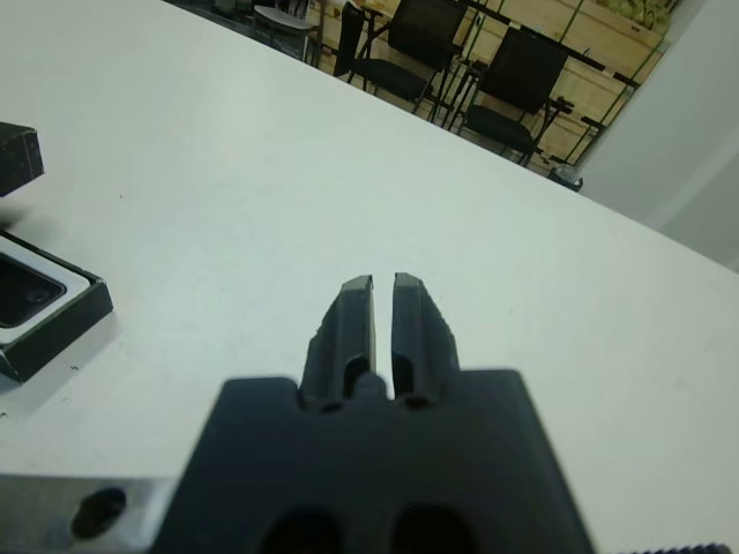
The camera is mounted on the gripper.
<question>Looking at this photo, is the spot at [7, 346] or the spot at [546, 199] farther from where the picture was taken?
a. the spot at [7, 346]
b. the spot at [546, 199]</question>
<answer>b.</answer>
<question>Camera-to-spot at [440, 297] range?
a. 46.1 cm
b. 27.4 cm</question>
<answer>b.</answer>
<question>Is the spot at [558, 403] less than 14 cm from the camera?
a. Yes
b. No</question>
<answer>b.</answer>
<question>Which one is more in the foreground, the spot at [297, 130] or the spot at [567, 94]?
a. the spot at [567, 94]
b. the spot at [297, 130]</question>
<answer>b.</answer>
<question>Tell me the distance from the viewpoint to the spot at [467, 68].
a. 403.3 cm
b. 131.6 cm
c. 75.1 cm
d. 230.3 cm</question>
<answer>d.</answer>
